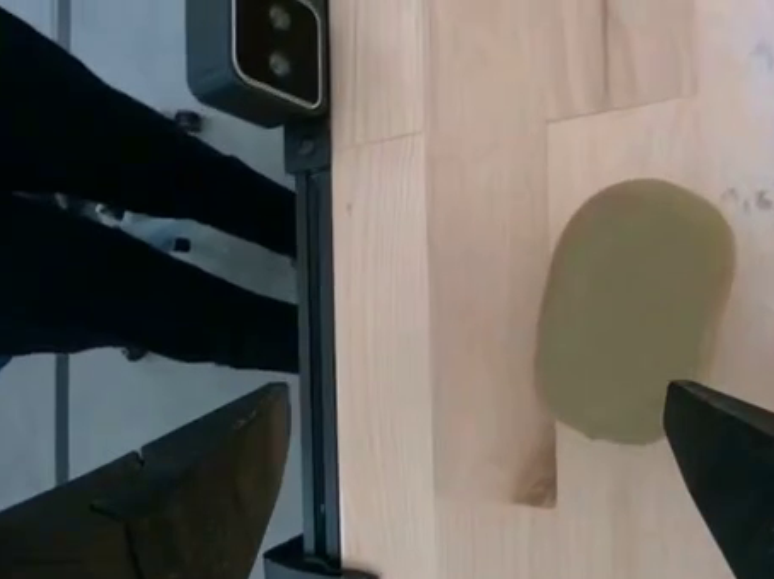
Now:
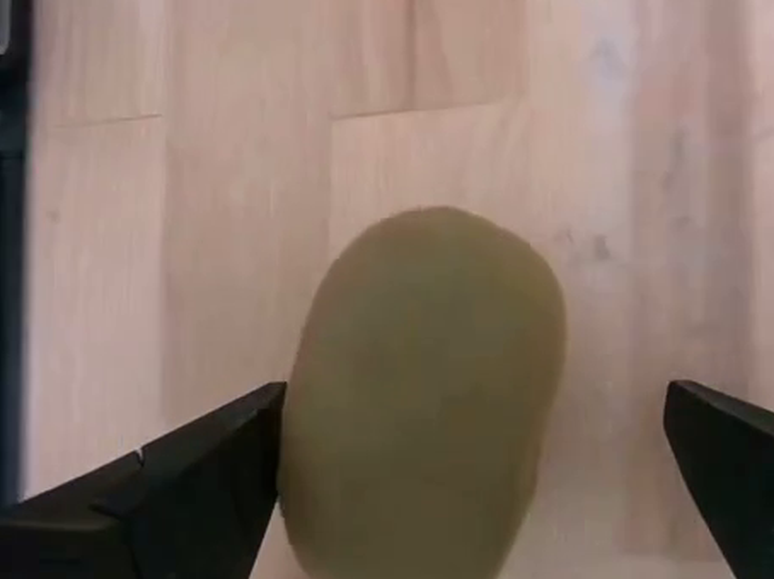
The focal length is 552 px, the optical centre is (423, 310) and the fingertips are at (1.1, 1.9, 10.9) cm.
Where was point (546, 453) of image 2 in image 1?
[718, 357]
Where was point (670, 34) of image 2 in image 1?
out of view
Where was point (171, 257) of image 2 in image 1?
[432, 234]
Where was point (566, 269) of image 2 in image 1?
[734, 218]
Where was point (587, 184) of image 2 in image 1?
[749, 153]
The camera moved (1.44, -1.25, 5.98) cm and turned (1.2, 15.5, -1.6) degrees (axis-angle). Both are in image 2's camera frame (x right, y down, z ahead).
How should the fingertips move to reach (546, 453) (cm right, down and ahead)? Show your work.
Same point in image 1: (718, 357)
Lens distortion: small
Without the rotation = (718, 357) rotated by (-1.2, -15.5, 1.6) degrees = (546, 369)
Parallax in y = 369 - 453 = -84 px
Pixels from centre = 369 - 310 = 59 px
Depth = (focal length · move down - pixels from centre · move ahead) / parallax = (552 · (-1.25) - 59 · 5.98) / (-84) = (-690 - 352.82) / (-84) = -1042.82 / (-84) = 12.4 cm
Right of the camera = (x - centre x) · depth / focal length = (546 - 423) · 12.4 / 552 = 2.8 cm
Down from the camera = (y - centre y) · depth / focal length = (453 - 310) · 12.4 / 552 = 3.2 cm
Offset = (right, down, depth) - fingertips = (2.8, 3.2, 12.4) - (1.1, 1.9, 10.9) = (1.7, 1.3, 1.5) cm
Between the fingers? no
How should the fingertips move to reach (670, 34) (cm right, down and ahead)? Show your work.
Same point in image 1: out of view, so can't triangulate
Depth by eye ≈ 11.8 cm
Right of the camera ≈ 5.4 cm
Down from the camera ≈ -6.0 cm
Offset = (right, down, depth) - fingertips = (5.4, -6.0, 11.8) - (1.1, 1.9, 10.9) = (4.3, -7.9, 0.9) cm
Between the fingers? no
